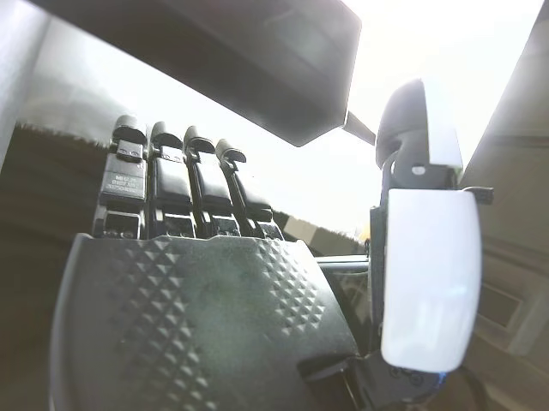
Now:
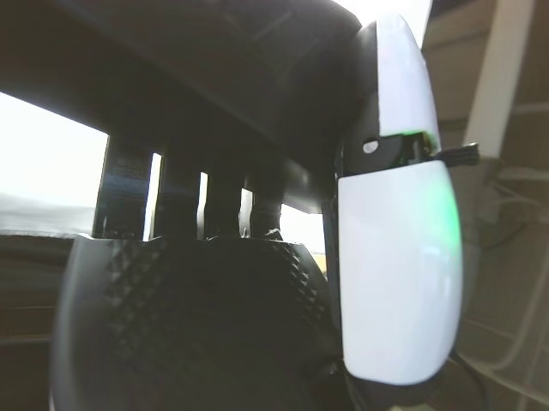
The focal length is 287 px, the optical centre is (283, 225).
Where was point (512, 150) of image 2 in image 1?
out of view
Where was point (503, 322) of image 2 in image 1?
out of view
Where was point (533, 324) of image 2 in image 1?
out of view
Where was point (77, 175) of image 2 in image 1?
[197, 122]
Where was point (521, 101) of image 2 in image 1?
out of view
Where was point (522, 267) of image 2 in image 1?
out of view
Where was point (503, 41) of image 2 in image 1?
out of view
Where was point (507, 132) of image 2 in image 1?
out of view
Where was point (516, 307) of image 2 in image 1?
out of view
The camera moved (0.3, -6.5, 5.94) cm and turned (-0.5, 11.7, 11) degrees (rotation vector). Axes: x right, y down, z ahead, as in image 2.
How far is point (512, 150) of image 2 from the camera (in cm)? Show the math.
Match in image 1: out of view, so can't triangulate
Depth by eye ≈ 159.4 cm
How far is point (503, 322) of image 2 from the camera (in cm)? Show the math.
Match in image 1: out of view, so can't triangulate
Depth by eye ≈ 158.7 cm
